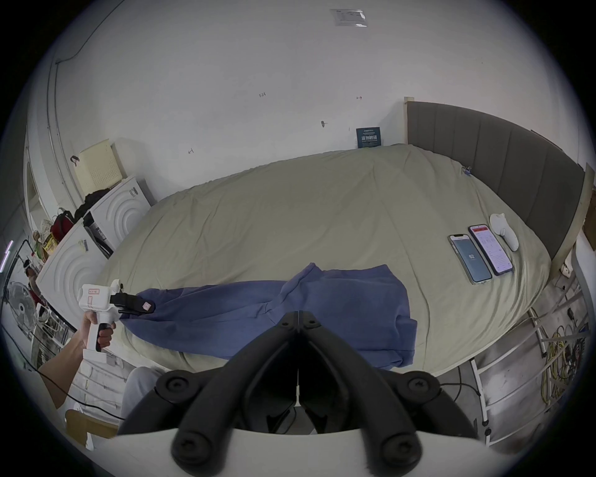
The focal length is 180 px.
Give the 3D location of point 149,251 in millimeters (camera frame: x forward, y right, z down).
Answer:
(579, -642, 56)

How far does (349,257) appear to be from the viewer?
0.366m

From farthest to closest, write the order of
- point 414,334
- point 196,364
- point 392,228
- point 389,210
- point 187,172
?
1. point 187,172
2. point 389,210
3. point 392,228
4. point 196,364
5. point 414,334

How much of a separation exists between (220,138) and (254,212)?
2.811 ft

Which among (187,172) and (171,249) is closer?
(171,249)

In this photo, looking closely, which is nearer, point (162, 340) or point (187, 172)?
point (162, 340)

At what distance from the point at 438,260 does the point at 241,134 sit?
1260 mm

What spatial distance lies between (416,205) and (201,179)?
1.426 metres

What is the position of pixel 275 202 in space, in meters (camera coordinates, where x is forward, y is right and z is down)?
(0.614, -0.080, -0.129)

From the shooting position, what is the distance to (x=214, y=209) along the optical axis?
685 millimetres

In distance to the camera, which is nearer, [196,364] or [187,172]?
[196,364]

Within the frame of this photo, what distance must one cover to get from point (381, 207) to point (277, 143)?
35.89 inches

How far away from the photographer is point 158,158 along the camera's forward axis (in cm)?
106.9

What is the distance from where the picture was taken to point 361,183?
59.3 cm

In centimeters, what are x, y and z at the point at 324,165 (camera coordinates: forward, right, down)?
(82.2, 13.2, -36.5)

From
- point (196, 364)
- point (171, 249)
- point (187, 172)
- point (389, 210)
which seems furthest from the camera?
point (187, 172)

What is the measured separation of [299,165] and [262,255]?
0.654 metres

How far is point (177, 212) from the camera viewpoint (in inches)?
31.63

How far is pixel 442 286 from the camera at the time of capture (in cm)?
25.8

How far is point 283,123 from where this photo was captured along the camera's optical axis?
0.995m

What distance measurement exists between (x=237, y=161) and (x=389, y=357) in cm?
133.7

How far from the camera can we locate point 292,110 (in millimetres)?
940

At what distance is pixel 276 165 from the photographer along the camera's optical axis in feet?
3.216
